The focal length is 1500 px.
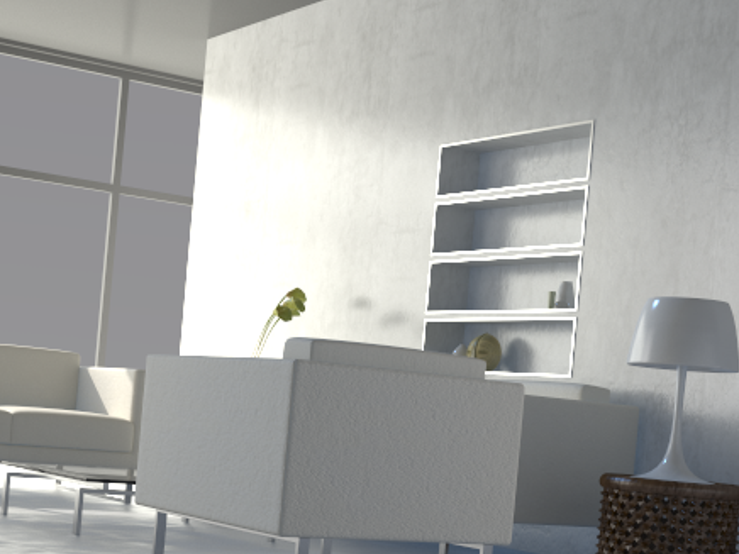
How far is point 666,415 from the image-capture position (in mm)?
5401

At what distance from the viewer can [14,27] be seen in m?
8.57

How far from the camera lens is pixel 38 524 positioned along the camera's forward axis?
5039 mm

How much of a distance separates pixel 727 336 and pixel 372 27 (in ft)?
9.73

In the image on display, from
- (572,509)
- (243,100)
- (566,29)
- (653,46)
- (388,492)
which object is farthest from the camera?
(243,100)

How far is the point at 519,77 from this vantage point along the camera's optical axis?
6300 mm

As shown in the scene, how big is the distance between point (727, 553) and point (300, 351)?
1.70 metres

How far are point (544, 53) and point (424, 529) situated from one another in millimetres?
2814

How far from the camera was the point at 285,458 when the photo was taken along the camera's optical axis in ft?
12.0

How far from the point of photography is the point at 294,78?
7.72 metres

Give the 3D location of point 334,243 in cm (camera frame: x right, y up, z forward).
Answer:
(-17, 16, 724)

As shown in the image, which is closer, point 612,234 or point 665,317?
point 665,317

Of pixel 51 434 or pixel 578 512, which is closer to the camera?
pixel 578 512

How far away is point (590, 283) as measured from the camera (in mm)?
5800

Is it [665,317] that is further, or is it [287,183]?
[287,183]

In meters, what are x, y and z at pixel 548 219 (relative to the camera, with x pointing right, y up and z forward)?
(0.73, 0.23, 6.36)

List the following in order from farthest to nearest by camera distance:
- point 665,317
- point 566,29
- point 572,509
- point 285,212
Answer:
point 285,212 → point 566,29 → point 572,509 → point 665,317

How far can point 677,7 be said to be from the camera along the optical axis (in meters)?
5.64

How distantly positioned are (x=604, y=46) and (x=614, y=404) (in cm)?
141

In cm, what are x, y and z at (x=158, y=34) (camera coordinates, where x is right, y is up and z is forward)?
(-118, 135, 850)

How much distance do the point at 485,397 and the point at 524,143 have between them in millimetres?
2615

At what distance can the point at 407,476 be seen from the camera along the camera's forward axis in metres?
3.87

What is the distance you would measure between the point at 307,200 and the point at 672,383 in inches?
102
